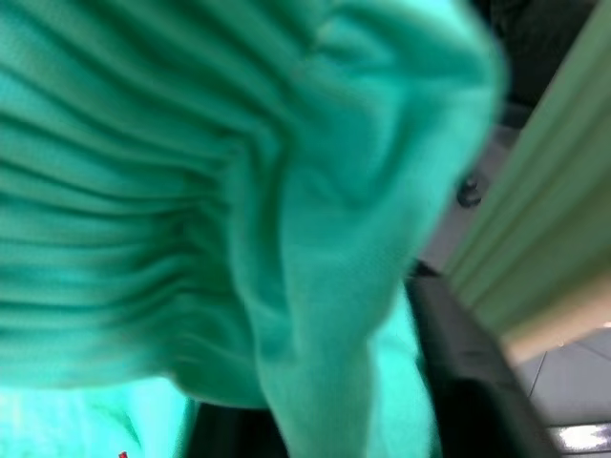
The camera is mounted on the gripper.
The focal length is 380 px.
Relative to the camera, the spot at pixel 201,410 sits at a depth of 0.06m.
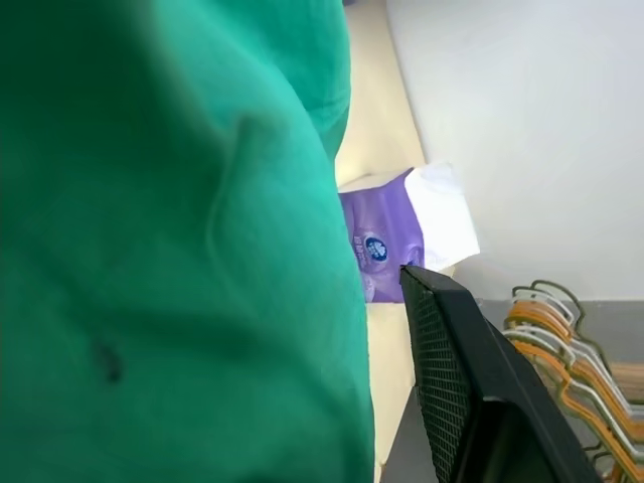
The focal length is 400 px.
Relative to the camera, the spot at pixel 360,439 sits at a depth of 0.08m.
